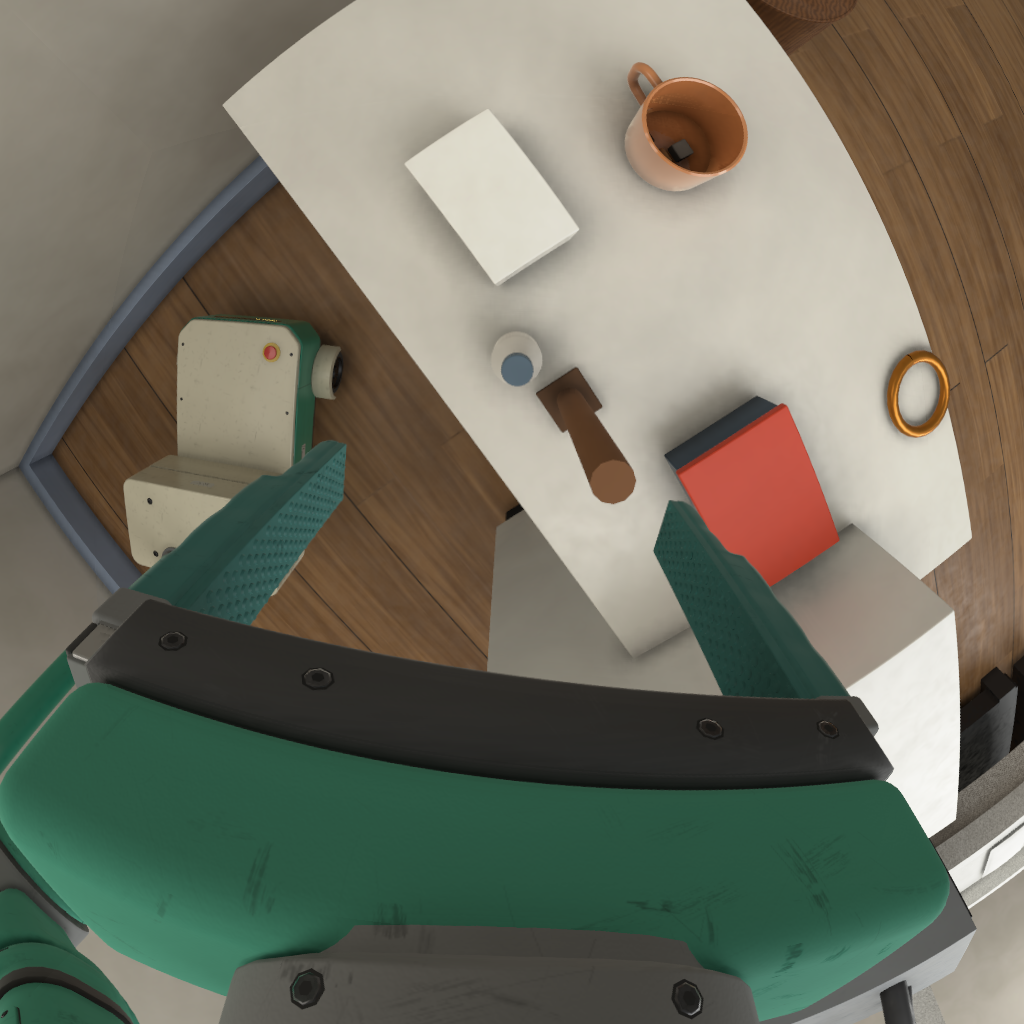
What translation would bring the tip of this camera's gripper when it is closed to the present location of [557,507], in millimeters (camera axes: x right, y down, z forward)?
(54, 0, 390)

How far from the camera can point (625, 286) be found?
0.50 meters

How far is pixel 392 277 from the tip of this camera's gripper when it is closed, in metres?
0.39

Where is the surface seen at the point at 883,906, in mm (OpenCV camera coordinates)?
(47, 50, 42)

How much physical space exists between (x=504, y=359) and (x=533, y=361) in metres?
0.03

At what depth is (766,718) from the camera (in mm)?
76

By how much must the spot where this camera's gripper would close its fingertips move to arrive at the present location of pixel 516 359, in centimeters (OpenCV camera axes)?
(0.6, -11.5, 20.1)

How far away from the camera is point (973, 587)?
5.474 feet

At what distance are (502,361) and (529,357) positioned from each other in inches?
0.91

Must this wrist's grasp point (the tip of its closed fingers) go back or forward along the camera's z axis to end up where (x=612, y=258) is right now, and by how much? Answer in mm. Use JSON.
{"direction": "forward", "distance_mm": 284}

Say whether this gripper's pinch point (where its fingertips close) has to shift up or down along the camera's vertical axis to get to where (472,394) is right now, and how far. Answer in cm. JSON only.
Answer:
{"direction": "up", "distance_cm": 11.8}

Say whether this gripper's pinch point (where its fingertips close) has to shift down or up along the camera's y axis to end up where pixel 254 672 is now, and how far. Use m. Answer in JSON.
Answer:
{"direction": "down", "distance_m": 0.028}

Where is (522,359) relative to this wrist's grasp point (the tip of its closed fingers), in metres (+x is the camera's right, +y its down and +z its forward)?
(0.011, -0.115, 0.201)

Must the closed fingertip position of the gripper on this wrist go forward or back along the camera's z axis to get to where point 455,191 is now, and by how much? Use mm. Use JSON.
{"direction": "forward", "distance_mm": 190}

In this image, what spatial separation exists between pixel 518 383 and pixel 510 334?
0.10 metres

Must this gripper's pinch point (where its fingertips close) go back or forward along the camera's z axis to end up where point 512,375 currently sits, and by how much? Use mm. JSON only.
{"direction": "forward", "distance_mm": 206}

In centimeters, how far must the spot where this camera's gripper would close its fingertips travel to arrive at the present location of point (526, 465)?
37.4

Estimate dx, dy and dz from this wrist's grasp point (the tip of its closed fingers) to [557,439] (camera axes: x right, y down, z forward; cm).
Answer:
(5.2, -7.3, 36.0)

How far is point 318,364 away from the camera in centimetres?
124.2

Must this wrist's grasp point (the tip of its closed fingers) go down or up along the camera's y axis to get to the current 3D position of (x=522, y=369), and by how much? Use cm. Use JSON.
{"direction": "up", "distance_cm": 10.8}
